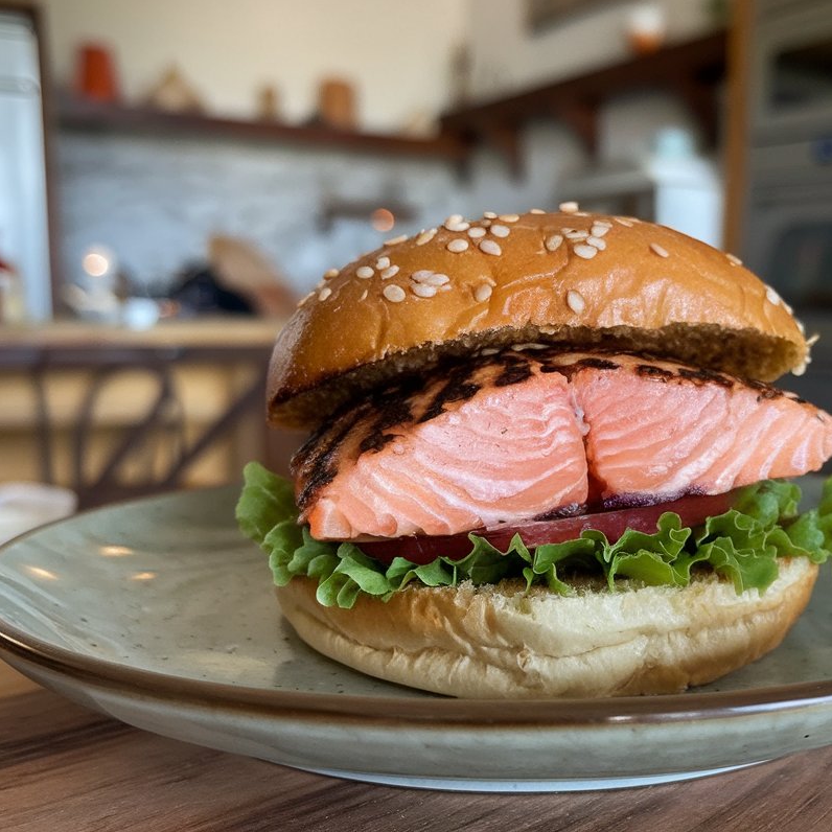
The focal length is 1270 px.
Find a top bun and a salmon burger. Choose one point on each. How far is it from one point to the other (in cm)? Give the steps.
Top bun: pixel (524, 305), depth ~ 26.9 cm
Salmon burger: pixel (548, 460), depth ~ 26.3 cm
Difference across the image ~ 3.3 cm
Depth difference = 26.9 - 26.3 = 0.6 cm
Distance = sqrt(difference across the image**2 + depth difference**2) = sqrt(3.3**2 + 0.6**2) = 3.4 cm
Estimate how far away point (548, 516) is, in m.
0.266
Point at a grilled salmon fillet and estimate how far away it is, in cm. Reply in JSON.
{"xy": [548, 443], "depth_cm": 26.3}
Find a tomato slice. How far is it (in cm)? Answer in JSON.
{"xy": [551, 529], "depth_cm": 25.9}
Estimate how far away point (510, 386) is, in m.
0.259
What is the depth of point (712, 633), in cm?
25.4
